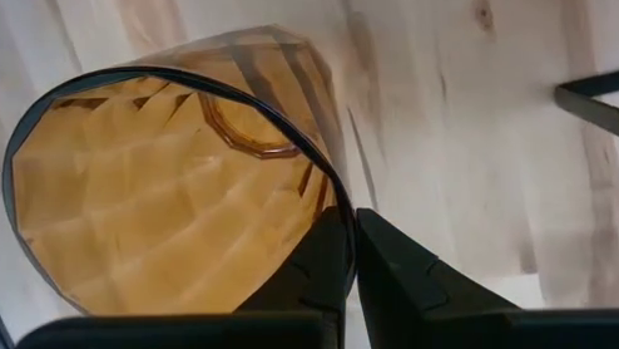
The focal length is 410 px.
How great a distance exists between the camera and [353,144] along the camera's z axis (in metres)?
0.25

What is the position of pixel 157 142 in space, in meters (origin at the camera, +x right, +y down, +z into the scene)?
(-0.053, -0.011, 0.142)

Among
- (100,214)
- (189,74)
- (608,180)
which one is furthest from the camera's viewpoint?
(608,180)

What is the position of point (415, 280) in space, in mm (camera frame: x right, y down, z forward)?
(18, 18, 69)

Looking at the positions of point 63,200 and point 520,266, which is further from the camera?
point 520,266

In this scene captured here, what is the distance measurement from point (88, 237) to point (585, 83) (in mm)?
236

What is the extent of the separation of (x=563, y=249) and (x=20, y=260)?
16.33 inches

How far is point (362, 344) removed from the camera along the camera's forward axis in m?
0.29

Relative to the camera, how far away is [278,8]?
23.6 cm

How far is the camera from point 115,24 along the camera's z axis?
267 millimetres

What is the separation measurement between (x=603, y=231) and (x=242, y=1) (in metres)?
0.25

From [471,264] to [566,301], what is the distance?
0.195 ft

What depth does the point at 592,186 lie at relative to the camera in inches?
8.67

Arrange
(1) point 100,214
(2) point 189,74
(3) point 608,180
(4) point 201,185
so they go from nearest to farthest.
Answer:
1. (2) point 189,74
2. (1) point 100,214
3. (4) point 201,185
4. (3) point 608,180

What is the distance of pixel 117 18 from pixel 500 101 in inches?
9.65

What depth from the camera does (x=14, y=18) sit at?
28.6 centimetres

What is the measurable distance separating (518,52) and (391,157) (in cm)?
9.0

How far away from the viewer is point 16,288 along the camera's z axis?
0.37 metres

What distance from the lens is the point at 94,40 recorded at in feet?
0.90

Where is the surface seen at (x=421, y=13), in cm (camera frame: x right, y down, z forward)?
(6.2, -8.8, 21.7)

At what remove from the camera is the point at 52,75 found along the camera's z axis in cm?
29.2

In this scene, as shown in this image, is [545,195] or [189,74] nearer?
[189,74]

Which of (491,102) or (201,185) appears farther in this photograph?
(491,102)
